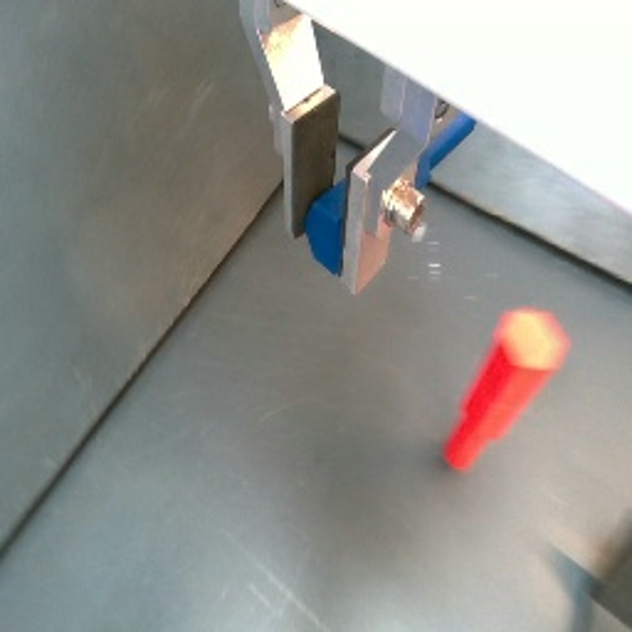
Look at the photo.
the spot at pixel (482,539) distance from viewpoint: 8 inches.
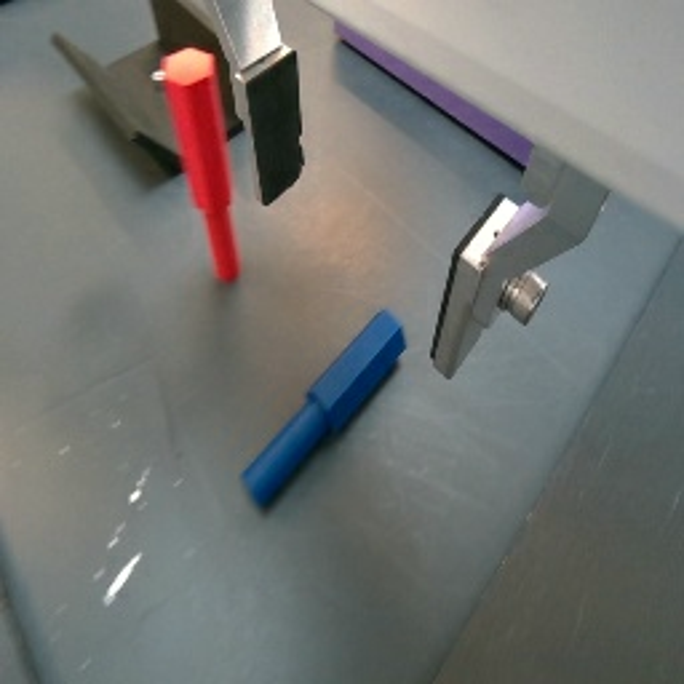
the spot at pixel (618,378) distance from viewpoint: 9 inches.
